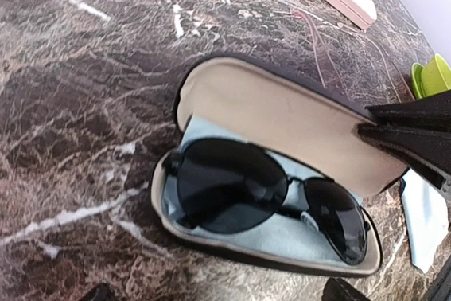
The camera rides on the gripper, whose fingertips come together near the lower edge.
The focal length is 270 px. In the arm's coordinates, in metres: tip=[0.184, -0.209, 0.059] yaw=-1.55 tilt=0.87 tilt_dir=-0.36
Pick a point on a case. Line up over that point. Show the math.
Case: at (279, 111)
Where the gripper would land: (183, 285)
Gap right in the image ~ 0.039 m
Gap up in the image ~ 0.089 m
Image right, in the arm's axes = (cos(yaw), sin(yaw)) = (cos(-1.55), sin(-1.55)) = (0.021, -1.000)
Image up, in the arm's axes = (-sin(yaw), cos(yaw)) = (1.000, 0.021)
Move = gap right * image right + gap up * image up = 0.039 * (0.021, -1.000) + 0.089 * (1.000, 0.021) = (0.090, -0.037) m
Goal = tip + move = (0.184, -0.209) + (0.090, -0.037) = (0.274, -0.246) m
Length of the move = sqrt(0.090**2 + (-0.037)**2) = 0.097 m
Lined up before the move (within 0.02 m)? 0.097 >= 0.02, so no
